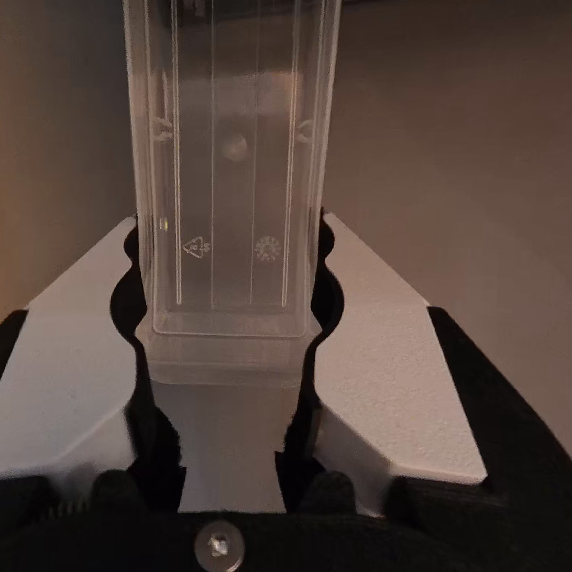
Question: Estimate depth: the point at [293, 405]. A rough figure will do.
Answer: 27 cm

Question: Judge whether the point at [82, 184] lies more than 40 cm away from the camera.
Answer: No

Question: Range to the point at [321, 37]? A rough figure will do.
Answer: 11 cm

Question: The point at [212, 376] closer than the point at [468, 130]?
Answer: Yes

